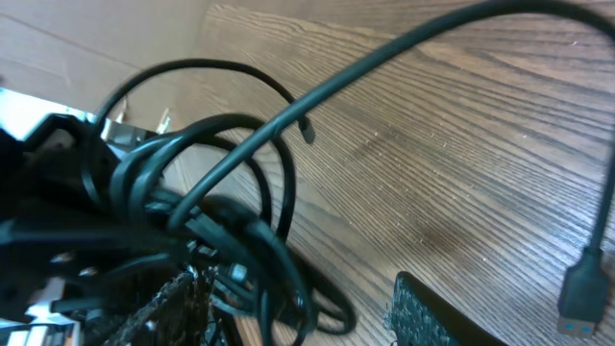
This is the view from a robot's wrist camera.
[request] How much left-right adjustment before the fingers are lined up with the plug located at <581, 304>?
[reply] 13.1 centimeters right
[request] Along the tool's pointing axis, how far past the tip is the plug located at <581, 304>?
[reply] about 3.7 centimeters
